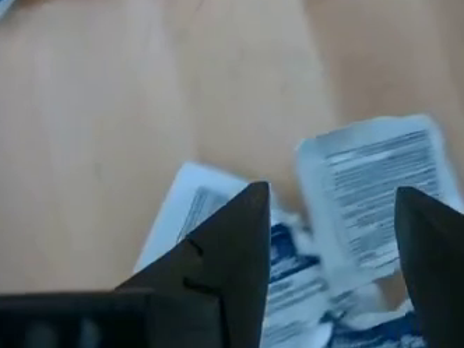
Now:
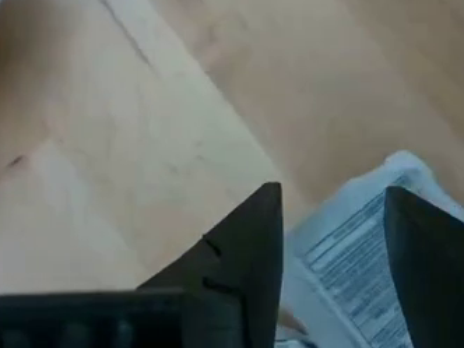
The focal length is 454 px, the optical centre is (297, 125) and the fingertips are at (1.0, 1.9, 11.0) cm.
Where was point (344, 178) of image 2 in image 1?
[374, 113]
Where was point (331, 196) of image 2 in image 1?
[361, 121]
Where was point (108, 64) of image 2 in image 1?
out of view
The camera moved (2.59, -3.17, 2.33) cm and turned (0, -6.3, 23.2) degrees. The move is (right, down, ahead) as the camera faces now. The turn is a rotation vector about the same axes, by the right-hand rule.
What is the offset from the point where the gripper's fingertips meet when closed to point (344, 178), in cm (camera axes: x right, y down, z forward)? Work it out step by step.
Match in image 1: (374, 113)
Lens distortion: small
With the camera's turn undone = (374, 113) rotated by (0, 6.3, -23.2) degrees = (414, 73)
Parallax in y = 73 − 178 = -105 px
Pixels from centre = 73 − 125 = -52 px
Depth = (focal length × move down − pixels from centre × move ahead) ÷ parallax = (454 × (-3.17) − (-52) × 2.33) ÷ (-105) = (-1439.18 − (-121.16)) ÷ (-105) = -1318.02 ÷ (-105) = 12.6 cm
Right of the camera = (x − centre x) × depth ÷ focal length = (344 − 297) × 12.6 ÷ 454 = 1.3 cm
Down from the camera = (y − centre y) × depth ÷ focal length = (178 − 125) × 12.6 ÷ 454 = 1.5 cm
From the fingertips = (right, down, depth) − fingertips = (1.3, 1.5, 12.6) − (1.0, 1.9, 11.0) = (0.3, -0.4, 1.6) cm
Between the fingers? no
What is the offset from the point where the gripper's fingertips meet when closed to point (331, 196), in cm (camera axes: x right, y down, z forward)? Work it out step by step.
Match in image 1: (361, 121)
Lens distortion: small
With the camera's turn undone = (361, 121) rotated by (0, 6.3, -23.2) degrees = (405, 85)
Parallax in y = 85 − 196 = -111 px
Pixels from centre = 85 − 125 = -40 px
Depth = (focal length × move down − pixels from centre × move ahead) ÷ parallax = (454 × (-3.17) − (-40) × 2.33) ÷ (-111) = (-1439.18 − (-93.2)) ÷ (-111) = -1345.98 ÷ (-111) = 12.1 cm
Right of the camera = (x − centre x) × depth ÷ focal length = (331 − 297) × 12.1 ÷ 454 = 0.9 cm
Down from the camera = (y − centre y) × depth ÷ focal length = (196 − 125) × 12.1 ÷ 454 = 1.9 cm
From the fingertips = (right, down, depth) − fingertips = (0.9, 1.9, 12.1) − (1.0, 1.9, 11.0) = (-0.1, 0.0, 1.1) cm
Between the fingers? maybe
